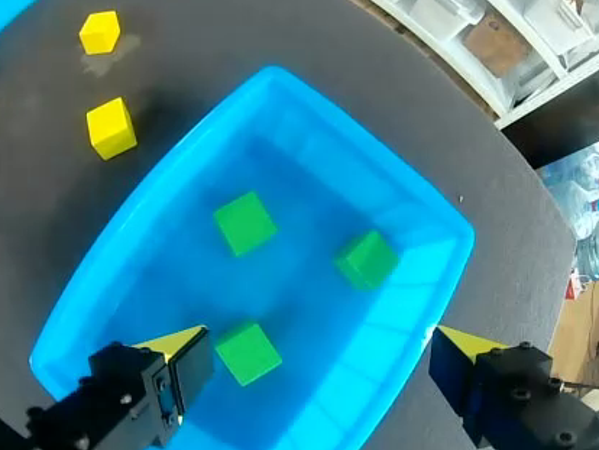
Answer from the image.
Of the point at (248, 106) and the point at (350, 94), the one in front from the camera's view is the point at (248, 106).
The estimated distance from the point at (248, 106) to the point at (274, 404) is 19.3 centimetres.
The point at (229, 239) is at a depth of 17.4 centimetres.
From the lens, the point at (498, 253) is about 25.5 centimetres away.
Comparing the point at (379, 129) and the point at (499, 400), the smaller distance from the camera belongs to the point at (499, 400).
